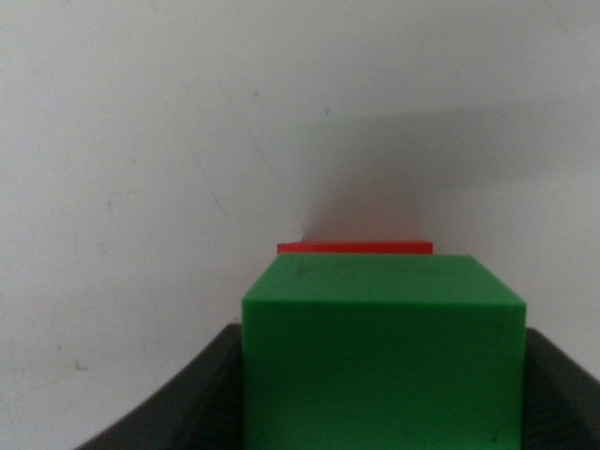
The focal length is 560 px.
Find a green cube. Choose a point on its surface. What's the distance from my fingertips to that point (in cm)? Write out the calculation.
Where the fingertips would meet: at (376, 374), depth: about 11.9 cm
Green cube: at (385, 335), depth: about 10.9 cm
Ahead = object depth - fingertip depth = 10.9 - 11.9 = -1.0 cm
Right of the fingertips: about 0.1 cm
Down from the fingertips: about -1.0 cm
Straight-line distance = sqrt(ahead^2 + right^2 + down^2) = sqrt((-1.0)^2 + 0.1^2 + (-1.0)^2) = 1.4 cm
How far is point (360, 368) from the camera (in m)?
0.109
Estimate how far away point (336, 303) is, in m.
0.109
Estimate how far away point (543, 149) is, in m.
0.219
